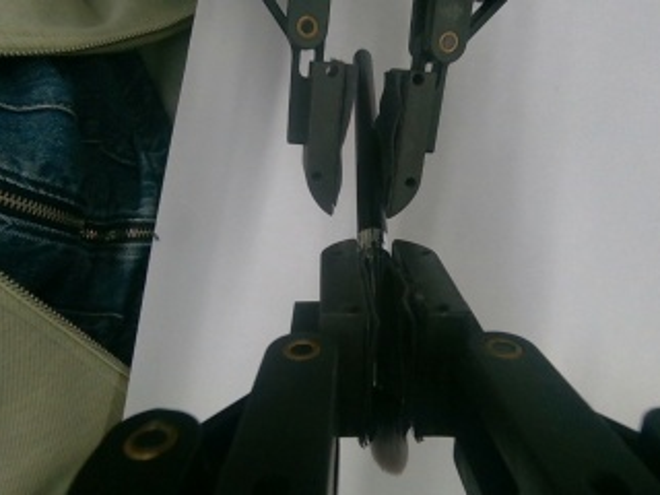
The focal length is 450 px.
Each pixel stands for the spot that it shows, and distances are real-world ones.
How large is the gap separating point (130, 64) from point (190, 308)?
180 millimetres

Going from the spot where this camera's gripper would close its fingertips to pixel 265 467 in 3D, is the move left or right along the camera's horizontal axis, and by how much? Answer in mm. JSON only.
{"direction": "left", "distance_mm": 18}

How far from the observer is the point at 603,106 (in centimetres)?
25.3

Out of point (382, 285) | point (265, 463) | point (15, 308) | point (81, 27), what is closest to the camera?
point (265, 463)

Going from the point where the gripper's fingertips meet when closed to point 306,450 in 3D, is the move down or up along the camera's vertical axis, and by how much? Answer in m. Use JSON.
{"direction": "down", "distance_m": 0.017}

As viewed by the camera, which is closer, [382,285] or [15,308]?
[382,285]

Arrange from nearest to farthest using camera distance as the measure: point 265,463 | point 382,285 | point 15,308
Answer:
point 265,463 → point 382,285 → point 15,308

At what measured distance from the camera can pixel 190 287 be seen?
22.7cm

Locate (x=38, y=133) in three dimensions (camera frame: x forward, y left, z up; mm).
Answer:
(208, 135, 53)

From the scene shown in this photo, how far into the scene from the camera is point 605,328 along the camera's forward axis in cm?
24.8

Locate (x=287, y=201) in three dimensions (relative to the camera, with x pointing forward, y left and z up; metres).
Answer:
(0.234, 0.022, 0.024)

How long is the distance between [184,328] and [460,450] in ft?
0.584

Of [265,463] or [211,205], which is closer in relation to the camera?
[265,463]

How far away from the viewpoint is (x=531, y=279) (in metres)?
0.245

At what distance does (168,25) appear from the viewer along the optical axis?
269mm

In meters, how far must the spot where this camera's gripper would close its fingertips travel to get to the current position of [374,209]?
0.018

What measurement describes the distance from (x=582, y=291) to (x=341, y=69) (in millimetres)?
204

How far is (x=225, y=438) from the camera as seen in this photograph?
0.063m

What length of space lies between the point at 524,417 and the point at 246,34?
233 mm

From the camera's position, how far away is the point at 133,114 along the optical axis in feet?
0.954

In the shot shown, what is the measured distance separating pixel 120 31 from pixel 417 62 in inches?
8.05

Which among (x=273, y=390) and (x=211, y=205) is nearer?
(x=273, y=390)

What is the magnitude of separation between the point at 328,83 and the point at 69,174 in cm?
16.1

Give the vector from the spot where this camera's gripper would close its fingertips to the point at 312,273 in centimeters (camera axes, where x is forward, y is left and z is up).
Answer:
(12.2, 1.9, -0.7)

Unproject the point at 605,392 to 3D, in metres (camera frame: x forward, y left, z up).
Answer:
(0.246, -0.153, -0.081)

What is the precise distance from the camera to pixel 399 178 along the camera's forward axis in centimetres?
11.1

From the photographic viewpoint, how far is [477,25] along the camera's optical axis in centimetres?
12.4
